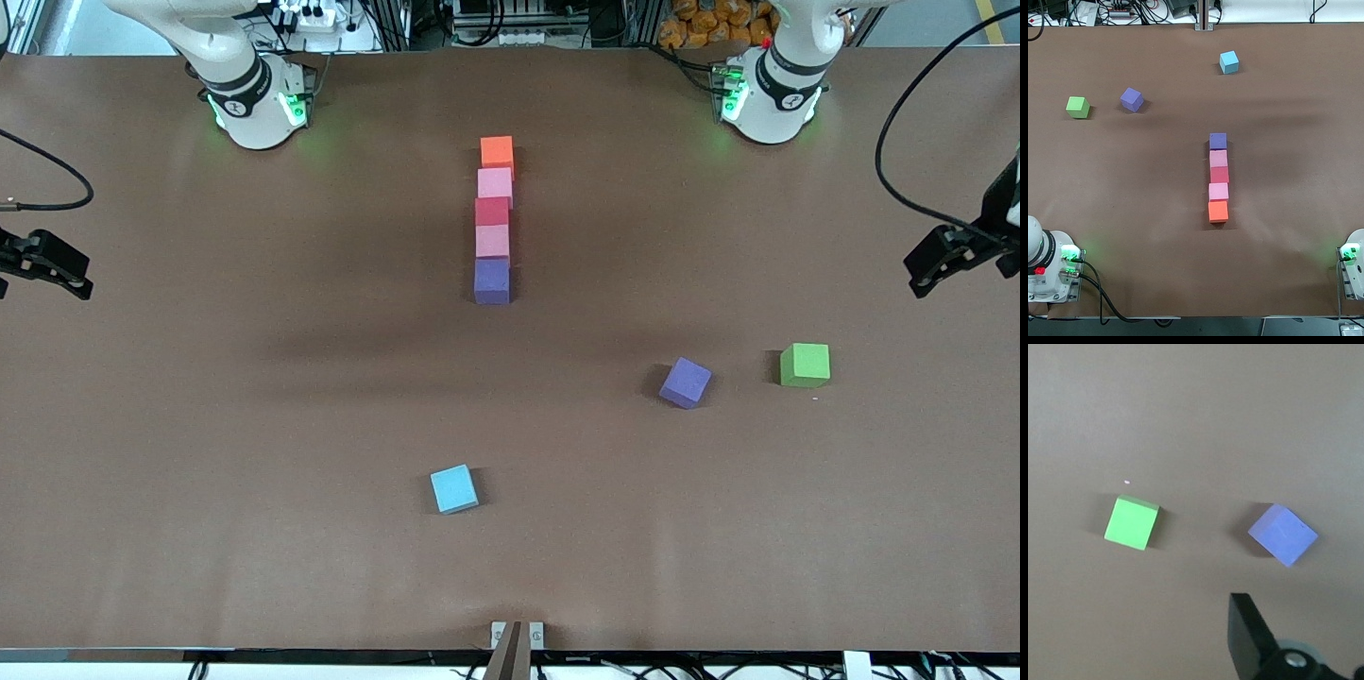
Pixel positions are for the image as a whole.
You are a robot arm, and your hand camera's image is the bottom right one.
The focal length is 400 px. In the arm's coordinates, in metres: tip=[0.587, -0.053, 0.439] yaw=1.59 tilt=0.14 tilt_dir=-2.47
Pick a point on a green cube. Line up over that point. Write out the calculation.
Green cube: at (1132, 522)
Where the gripper would land: (1156, 515)
Gap right in the image ≈ -0.034 m
Gap up in the image ≈ -0.009 m
Image right, in the arm's axes = (cos(yaw), sin(yaw)) = (cos(1.59), sin(1.59)) = (-0.019, 1.000)
Image up, in the arm's axes = (-sin(yaw), cos(yaw)) = (-1.000, -0.019)
Move = gap right × image right + gap up × image up = -0.034 × (-0.019, 1.000) + (-0.009) × (-1.000, -0.019) = (0.010, -0.034) m
New position = tip + move = (0.587, -0.053) + (0.010, -0.034) = (0.597, -0.087) m
Distance to move = √(0.010² + (-0.034)²) = 0.035 m
Lined up already (within 0.02 m)? 0.035 ≥ 0.02, so no
